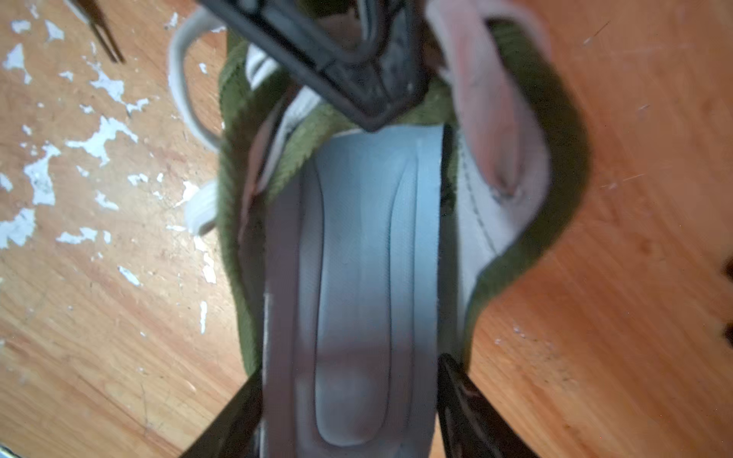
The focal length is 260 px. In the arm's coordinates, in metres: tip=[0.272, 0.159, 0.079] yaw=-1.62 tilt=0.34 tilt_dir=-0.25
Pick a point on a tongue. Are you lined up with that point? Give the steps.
Tongue: at (314, 147)
Spot straight below the gripper: (360, 369)
Offset right in the picture ≈ -0.014 m
Offset up in the picture ≈ 0.071 m
Picture right, in the arm's axes = (cos(yaw), sin(yaw)) = (cos(-1.62), sin(-1.62)) = (-0.049, -0.999)
Picture up, in the arm's axes = (-sin(yaw), cos(yaw)) = (0.999, -0.049)
Move = offset right × picture right + offset up × picture up = -0.014 × (-0.049, -0.999) + 0.071 × (0.999, -0.049) = (0.072, 0.011) m
Goal = tip + move = (0.272, 0.159) + (0.072, 0.011) = (0.344, 0.170) m
Length of the move = √(0.072² + 0.011²) = 0.073 m
Lined up (within 0.02 m)? 0.073 ≥ 0.02, so no
